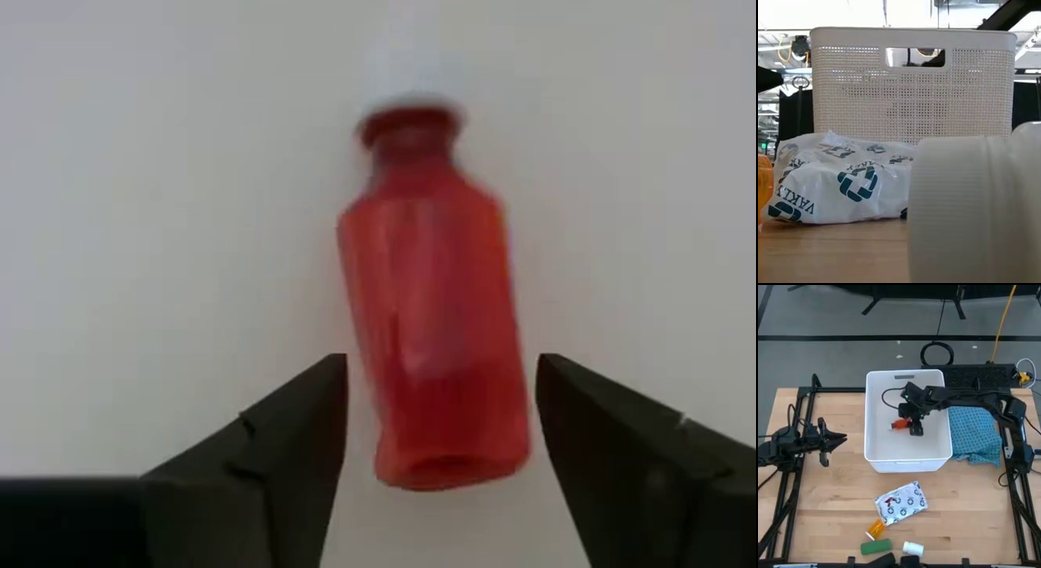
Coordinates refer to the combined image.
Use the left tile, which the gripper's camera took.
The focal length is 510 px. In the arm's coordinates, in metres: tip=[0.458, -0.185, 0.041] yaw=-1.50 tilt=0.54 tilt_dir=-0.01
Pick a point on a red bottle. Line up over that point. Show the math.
Red bottle: at (433, 322)
Going straight down, the gripper lands at: (443, 374)
Offset right in the image ~ -0.003 m
Offset up in the image ~ 0.010 m
Image right, in the arm's axes = (cos(yaw), sin(yaw)) = (cos(-1.50), sin(-1.50)) = (0.071, -0.997)
Image up, in the arm's axes = (-sin(yaw), cos(yaw)) = (0.997, 0.071)
Move = offset right * image right + offset up * image up = -0.003 * (0.071, -0.997) + 0.010 * (0.997, 0.071) = (0.010, 0.004) m
Goal = tip + move = (0.458, -0.185) + (0.010, 0.004) = (0.468, -0.181) m
Length of the move = sqrt(0.010**2 + 0.004**2) = 0.011 m
Lined up before moving (within 0.02 m)? 0.011 < 0.02, so yes
